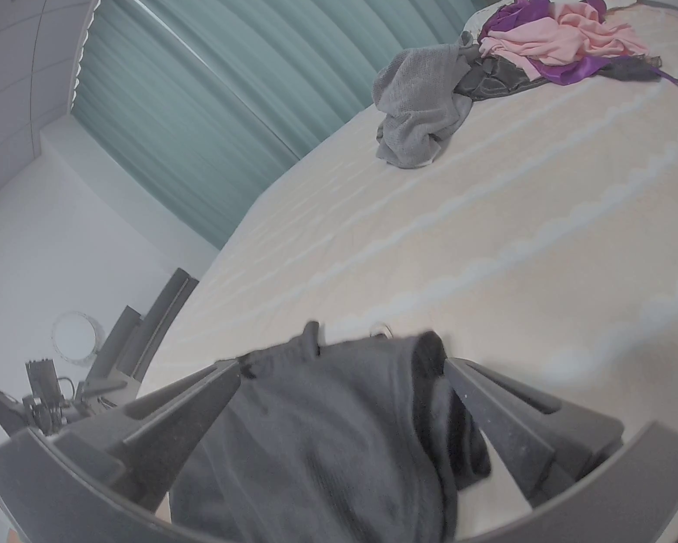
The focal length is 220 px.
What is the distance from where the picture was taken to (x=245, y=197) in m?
1.874

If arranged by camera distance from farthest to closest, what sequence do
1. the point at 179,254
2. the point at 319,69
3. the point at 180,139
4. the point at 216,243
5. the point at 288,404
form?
the point at 216,243 → the point at 179,254 → the point at 180,139 → the point at 319,69 → the point at 288,404

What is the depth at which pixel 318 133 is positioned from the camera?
1378mm

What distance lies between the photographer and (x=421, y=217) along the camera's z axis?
0.681ft

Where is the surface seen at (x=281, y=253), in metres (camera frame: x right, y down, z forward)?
(-0.108, -0.033, 0.414)

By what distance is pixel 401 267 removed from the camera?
0.189 meters

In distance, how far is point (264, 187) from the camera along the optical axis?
5.815ft

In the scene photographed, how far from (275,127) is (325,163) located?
1041 mm

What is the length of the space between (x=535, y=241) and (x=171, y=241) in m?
2.781

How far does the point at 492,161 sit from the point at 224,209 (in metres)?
2.299

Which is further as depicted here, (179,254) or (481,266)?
(179,254)

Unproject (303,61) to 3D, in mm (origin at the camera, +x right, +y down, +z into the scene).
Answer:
(-212, -1262, 1016)

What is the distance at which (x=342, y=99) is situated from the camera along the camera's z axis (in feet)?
3.886

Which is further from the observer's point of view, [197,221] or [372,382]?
[197,221]

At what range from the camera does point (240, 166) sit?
1638 mm

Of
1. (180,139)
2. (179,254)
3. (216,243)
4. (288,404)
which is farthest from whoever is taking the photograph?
(216,243)

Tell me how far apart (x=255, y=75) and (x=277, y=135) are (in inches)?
17.75

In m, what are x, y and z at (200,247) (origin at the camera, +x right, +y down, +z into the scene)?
(-1.593, -0.253, 2.322)

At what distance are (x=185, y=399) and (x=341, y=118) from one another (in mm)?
1603

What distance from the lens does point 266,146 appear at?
4.879 ft

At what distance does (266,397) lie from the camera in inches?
6.64

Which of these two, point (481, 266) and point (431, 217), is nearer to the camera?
point (481, 266)

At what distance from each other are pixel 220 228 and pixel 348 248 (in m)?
2.381
